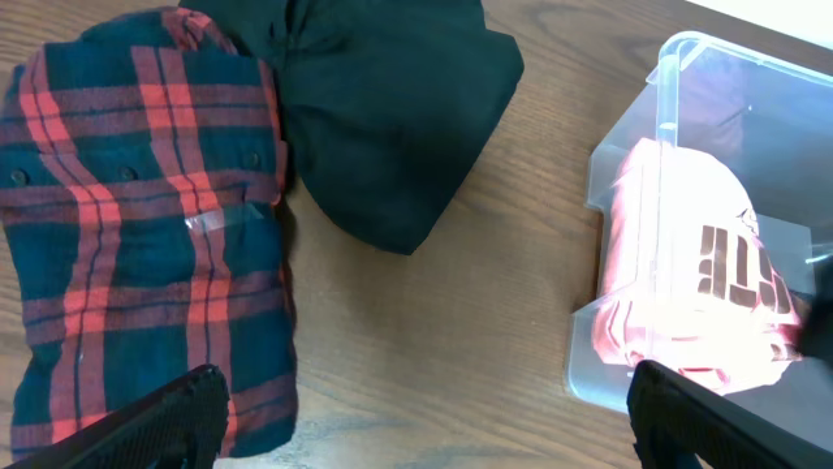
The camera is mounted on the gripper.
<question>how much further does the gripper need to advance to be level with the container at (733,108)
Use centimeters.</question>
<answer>27.0 centimeters</answer>
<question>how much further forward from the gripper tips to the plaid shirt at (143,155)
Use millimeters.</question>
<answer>194 millimeters</answer>
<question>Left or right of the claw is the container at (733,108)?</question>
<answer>Right</answer>
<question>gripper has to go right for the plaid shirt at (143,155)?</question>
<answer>No</answer>
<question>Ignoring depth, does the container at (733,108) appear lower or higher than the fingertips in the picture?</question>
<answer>Higher</answer>
